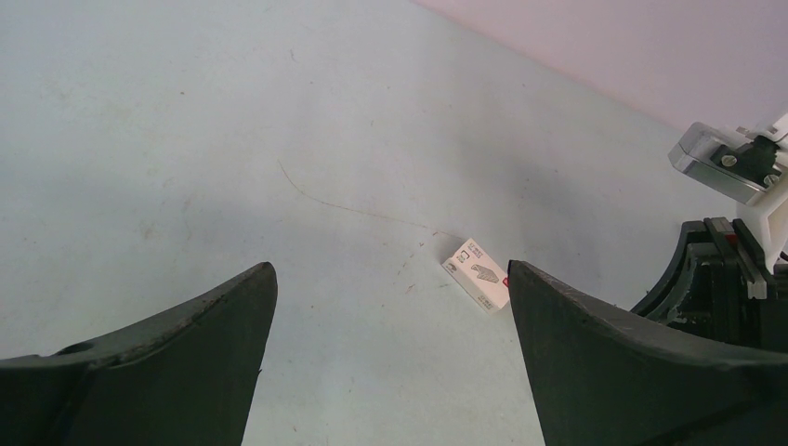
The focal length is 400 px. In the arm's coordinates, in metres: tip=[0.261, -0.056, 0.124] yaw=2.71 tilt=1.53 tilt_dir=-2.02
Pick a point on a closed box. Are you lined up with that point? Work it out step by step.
Closed box: at (476, 275)
Where the gripper would land, going straight down: (316, 366)
Gap right in the picture ≈ 0.110 m
Gap up in the picture ≈ 0.077 m
Picture right, in the arm's axes = (cos(yaw), sin(yaw)) = (cos(2.71), sin(2.71)) = (-0.908, 0.418)
Picture up, in the arm's axes = (-sin(yaw), cos(yaw)) = (-0.418, -0.908)
Move = gap right * picture right + gap up * picture up = 0.110 * (-0.908, 0.418) + 0.077 * (-0.418, -0.908) = (-0.132, -0.024) m
Goal = tip + move = (0.261, -0.056) + (-0.132, -0.024) = (0.129, -0.080) m
Length of the move = sqrt((-0.132)^2 + (-0.024)^2) = 0.134 m
Lined up (within 0.02 m)? 0.134 >= 0.02, so no
